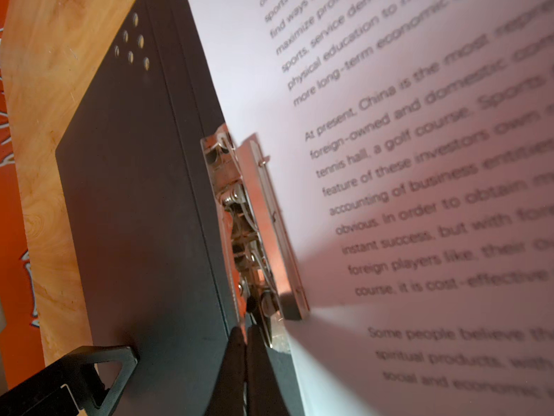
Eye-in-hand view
distance between the spot at (28,47) and the files at pixel (429,173) ... 497 millimetres
distance between the spot at (405,104) and the spot at (208,254) ... 107 millimetres
distance between the spot at (272,124) and the spot at (340,127) ... 28 millimetres
distance between the spot at (194,60) and the spot at (113,239) ... 160 millimetres
the files at pixel (429,173) z-depth ... 75 millimetres
camera-to-spot at (340,127) distance ... 86 millimetres
